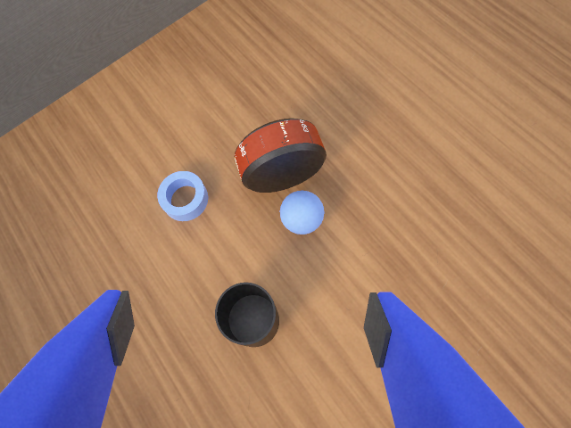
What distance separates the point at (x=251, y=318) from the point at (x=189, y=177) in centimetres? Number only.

15.8

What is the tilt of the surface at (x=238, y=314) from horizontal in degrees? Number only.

0

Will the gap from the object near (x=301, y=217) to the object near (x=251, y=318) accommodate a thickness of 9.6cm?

no

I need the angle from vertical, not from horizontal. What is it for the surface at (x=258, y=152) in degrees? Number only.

61

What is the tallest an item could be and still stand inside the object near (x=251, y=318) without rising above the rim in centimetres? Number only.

5.3

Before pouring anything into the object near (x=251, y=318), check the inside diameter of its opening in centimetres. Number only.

4.7

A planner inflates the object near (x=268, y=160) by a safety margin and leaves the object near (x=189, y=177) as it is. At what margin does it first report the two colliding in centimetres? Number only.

4.3

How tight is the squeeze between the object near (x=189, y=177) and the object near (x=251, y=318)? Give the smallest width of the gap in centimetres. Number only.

9.9

